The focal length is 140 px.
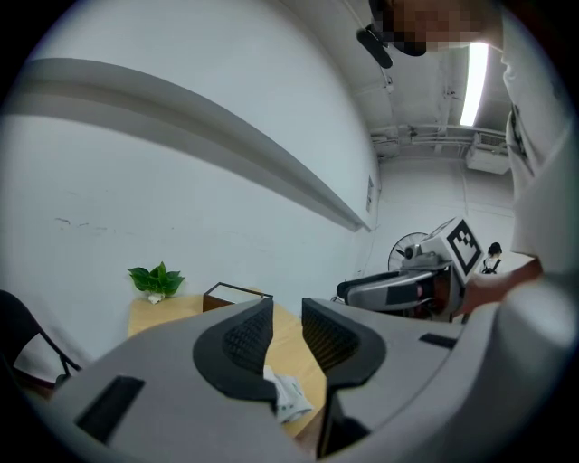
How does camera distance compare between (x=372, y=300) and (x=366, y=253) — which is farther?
(x=366, y=253)

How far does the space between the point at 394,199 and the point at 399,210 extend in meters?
0.251

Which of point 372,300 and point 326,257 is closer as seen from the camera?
point 372,300

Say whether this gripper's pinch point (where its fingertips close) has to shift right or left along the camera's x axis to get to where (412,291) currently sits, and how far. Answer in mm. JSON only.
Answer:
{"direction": "right", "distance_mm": 123}

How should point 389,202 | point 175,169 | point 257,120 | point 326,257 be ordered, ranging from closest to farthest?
point 175,169, point 257,120, point 326,257, point 389,202

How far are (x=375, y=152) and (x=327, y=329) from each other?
333.8 centimetres

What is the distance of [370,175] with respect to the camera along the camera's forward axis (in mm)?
1968

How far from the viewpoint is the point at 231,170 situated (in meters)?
0.592

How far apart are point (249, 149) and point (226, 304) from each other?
2.335 feet

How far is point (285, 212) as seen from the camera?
2.934 feet

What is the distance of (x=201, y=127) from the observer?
1.466 ft

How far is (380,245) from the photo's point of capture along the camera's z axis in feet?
7.702

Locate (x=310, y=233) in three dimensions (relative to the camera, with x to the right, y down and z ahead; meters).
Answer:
(0.180, 0.021, 1.146)

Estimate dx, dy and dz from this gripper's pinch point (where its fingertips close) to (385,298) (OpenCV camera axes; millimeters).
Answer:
(91, 16, 5)

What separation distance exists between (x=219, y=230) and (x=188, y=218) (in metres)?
0.147

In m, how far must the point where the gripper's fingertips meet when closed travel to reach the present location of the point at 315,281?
1.333

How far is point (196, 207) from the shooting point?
0.508 metres

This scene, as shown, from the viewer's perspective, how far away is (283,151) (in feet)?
2.048

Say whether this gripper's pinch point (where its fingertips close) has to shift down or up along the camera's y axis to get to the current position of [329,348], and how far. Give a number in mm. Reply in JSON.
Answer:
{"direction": "down", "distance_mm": 27}

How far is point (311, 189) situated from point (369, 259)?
2112 mm

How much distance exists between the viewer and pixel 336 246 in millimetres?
1584

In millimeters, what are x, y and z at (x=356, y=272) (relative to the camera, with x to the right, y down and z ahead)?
(1291, 796, 2408)

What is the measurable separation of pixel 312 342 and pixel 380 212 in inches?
119.89

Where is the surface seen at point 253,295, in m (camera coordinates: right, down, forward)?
(-0.149, 0.268, 0.530)

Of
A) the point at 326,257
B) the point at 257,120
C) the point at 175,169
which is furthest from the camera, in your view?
the point at 326,257

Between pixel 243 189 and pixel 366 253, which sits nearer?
pixel 243 189

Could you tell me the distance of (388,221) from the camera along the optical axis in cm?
235.1
